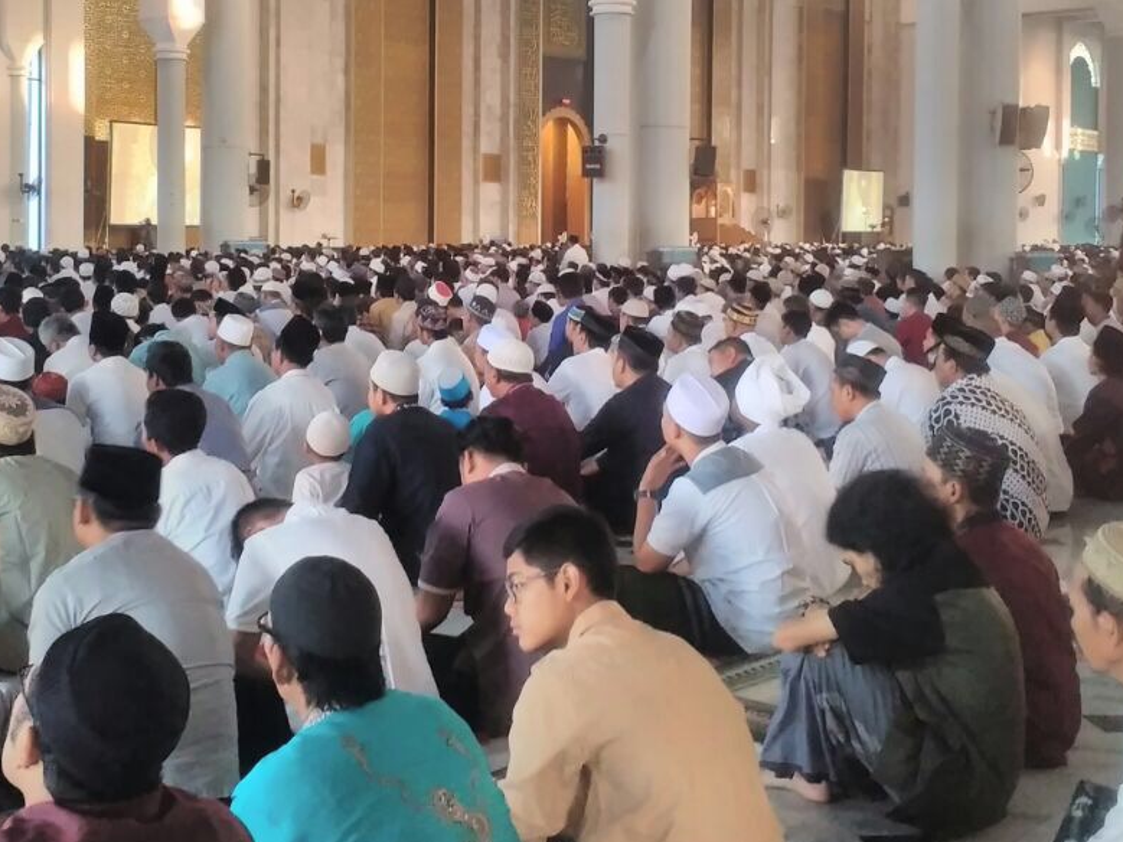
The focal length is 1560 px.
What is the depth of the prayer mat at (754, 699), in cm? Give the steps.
Opposite edges: (756, 657), (756, 742)
Real size: about 21.4 cm
Apparent size = 742 - 657 = 85 px
Distance from the camera = focal length * real size / apparent size = 1560 * 21.4 / 85 = 392.8 cm
